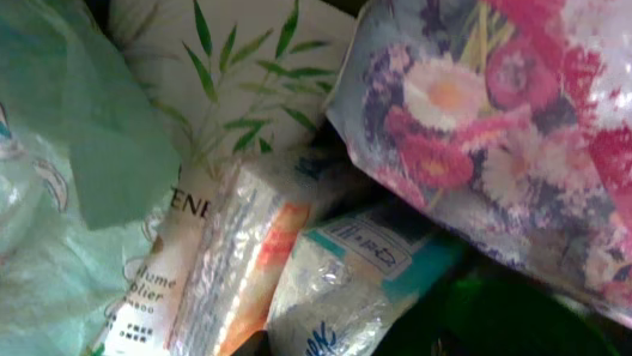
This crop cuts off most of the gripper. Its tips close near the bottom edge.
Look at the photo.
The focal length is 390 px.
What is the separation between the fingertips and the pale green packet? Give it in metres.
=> 0.072 metres
